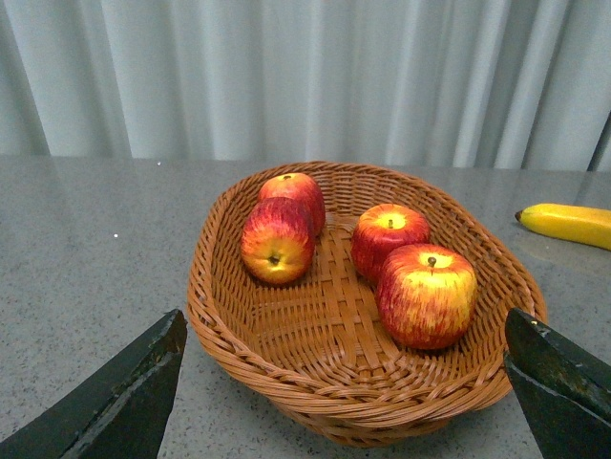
Input: Along the viewing direction, how far away is the apple basket located at (285, 382)?
a) 0.355 metres b) 0.099 metres c) 0.052 metres d) 0.187 metres
Output: d
Input: I'm trying to tell which is farther from the camera, the point at (238, 401) or the point at (414, 205).
a) the point at (238, 401) b) the point at (414, 205)
Output: b
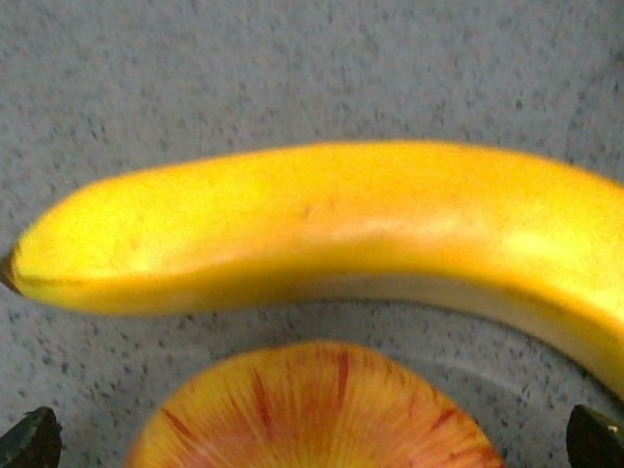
Input: Along the viewing direction, how far away is the point at (340, 333)?
a) 0.346 metres b) 0.159 metres c) 0.752 metres d) 1.633 metres
Output: b
Input: I'm trying to tell which is farther from the camera, the point at (434, 359) or the point at (359, 34).
a) the point at (434, 359) b) the point at (359, 34)
Output: b
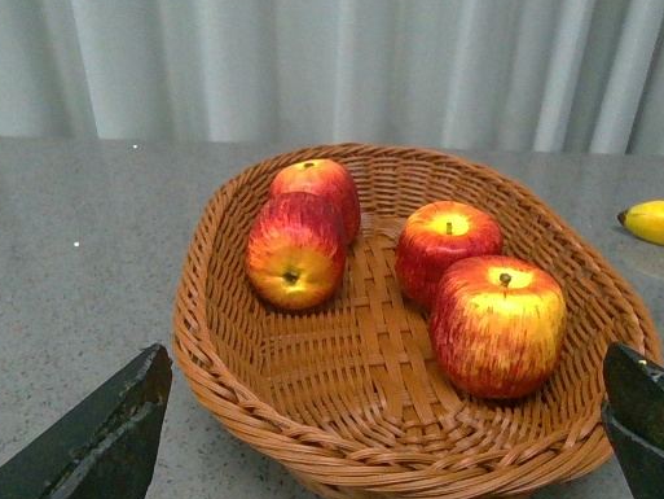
Input: Along the viewing direction, how far away is the apple basket located at (306, 442)?
a) 0.188 metres b) 0.392 metres c) 0.816 metres
Output: a
Input: I'm trying to tell which is farther from the camera, the point at (401, 314) or the point at (282, 140).
a) the point at (282, 140) b) the point at (401, 314)
Output: a
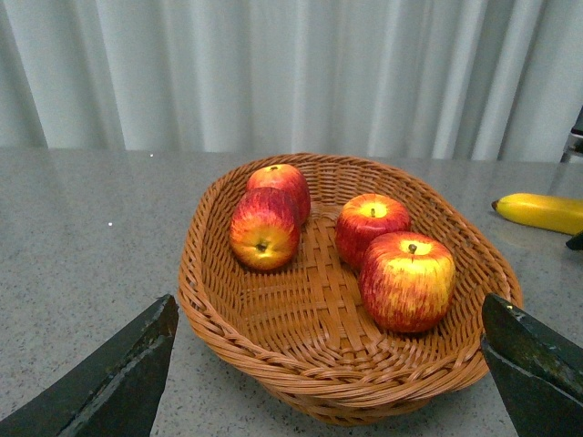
Input: Along the viewing direction, how far away is the point at (361, 66)?
a) 0.618 metres b) 0.389 metres c) 0.981 metres
Output: a
Input: I'm trying to tell which is farther from the camera, the point at (508, 316) or the apple basket located at (274, 359).
a) the apple basket located at (274, 359) b) the point at (508, 316)
Output: a
